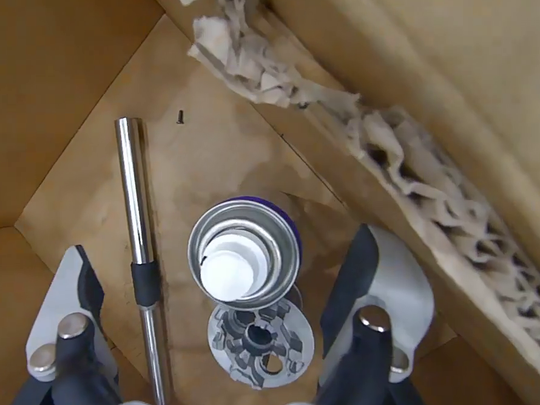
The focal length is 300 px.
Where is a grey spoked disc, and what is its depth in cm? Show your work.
Pixel: (265, 348)
Endpoints: (211, 350), (314, 339)
Span in pixels = √((314 − 211)² + (350 − 339)²) = 104 px
Actual span ≈ 5.4 cm
Depth = focal length × actual span / span in pixels = 300 × 5.4 / 104 = 15.6 cm
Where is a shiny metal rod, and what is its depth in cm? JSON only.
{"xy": [146, 279], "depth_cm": 21.2}
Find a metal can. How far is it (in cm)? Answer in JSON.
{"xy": [243, 243], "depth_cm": 9.5}
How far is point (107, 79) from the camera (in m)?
0.208
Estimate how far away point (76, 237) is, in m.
0.243
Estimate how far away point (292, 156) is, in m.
0.187
